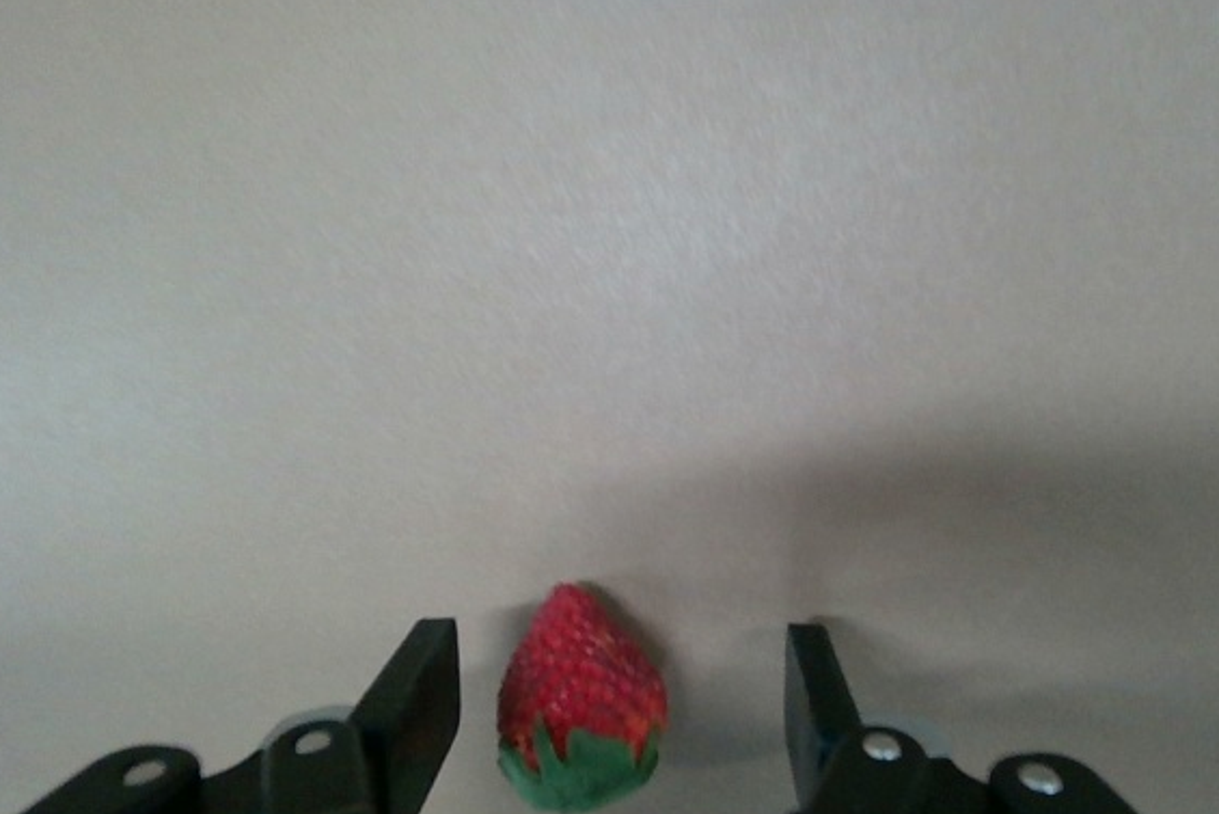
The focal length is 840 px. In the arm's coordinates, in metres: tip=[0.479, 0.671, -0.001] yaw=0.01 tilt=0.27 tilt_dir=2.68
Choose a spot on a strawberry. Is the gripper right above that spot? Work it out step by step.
Strawberry: pixel (581, 698)
Going straight down, the gripper lands at: (625, 661)
Offset right in the picture ≈ 0.000 m
Offset up in the picture ≈ 0.002 m
Picture right, in the arm's axes = (cos(yaw), sin(yaw)) = (cos(0.01), sin(0.01)) = (1.000, 0.010)
Picture up, in the arm's axes = (-sin(yaw), cos(yaw)) = (-0.010, 1.000)
Move = offset right · picture right + offset up · picture up = 0.000 · (1.000, 0.010) + 0.002 · (-0.010, 1.000) = (0.000, 0.002) m
Goal = tip + move = (0.479, 0.671) + (0.000, 0.002) = (0.479, 0.673) m
Distance to move = √(0.000² + 0.002²) = 0.002 m
Lined up (within 0.02 m)? 0.002 < 0.02, so yes
